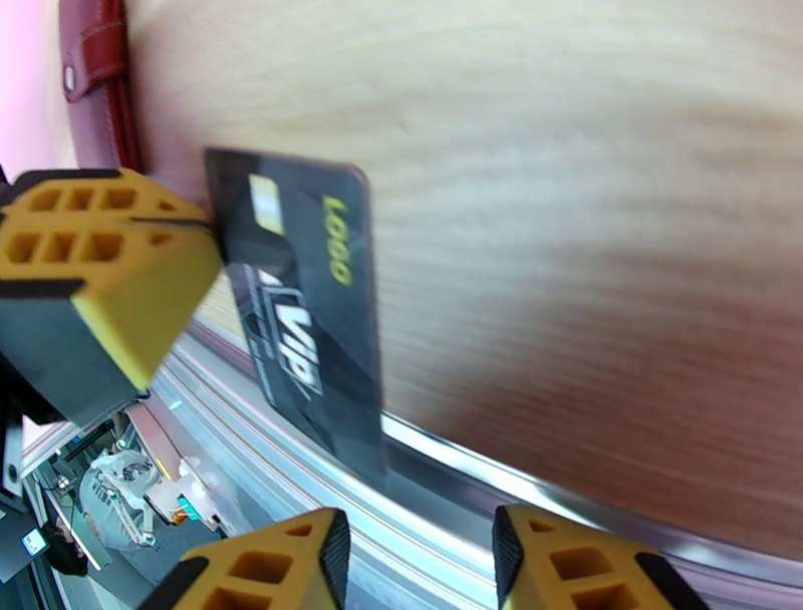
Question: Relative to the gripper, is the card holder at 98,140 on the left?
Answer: yes

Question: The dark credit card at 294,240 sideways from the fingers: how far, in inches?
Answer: left by 1.0 in

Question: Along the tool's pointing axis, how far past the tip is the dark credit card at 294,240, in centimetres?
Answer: approx. 1.6 cm

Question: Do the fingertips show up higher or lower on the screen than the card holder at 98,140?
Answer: lower

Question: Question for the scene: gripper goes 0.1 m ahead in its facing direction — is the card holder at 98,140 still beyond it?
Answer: no

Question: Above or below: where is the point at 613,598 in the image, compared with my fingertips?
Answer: below

